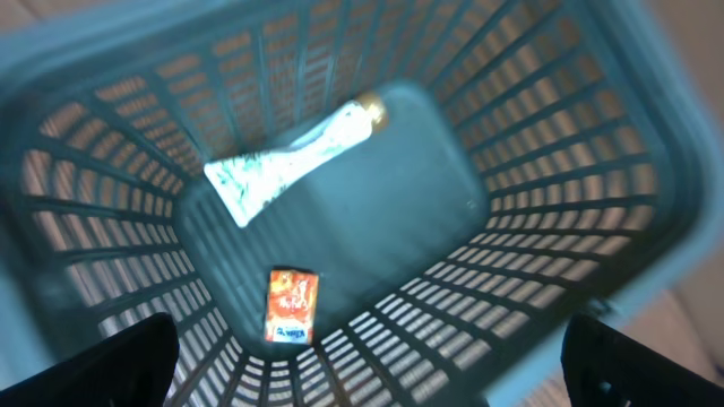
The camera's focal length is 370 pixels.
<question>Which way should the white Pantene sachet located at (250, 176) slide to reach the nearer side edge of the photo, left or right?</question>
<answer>left</answer>
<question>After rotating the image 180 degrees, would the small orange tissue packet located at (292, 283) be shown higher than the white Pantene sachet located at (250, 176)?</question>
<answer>yes</answer>
